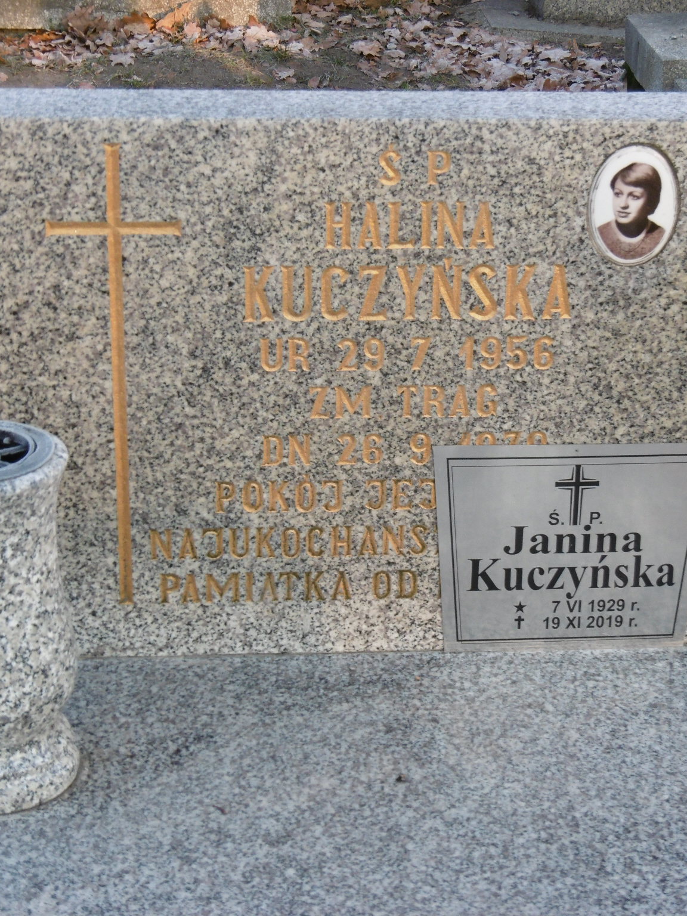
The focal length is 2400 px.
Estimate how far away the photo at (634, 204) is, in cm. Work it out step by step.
Endpoints: (631, 144), (631, 265)
Real size ~ 11.8 cm
Size in the image = 265 - 144 = 121 px
Depth = focal length * real size / size in the image = 2400 * 11.8 / 121 = 234.0 cm
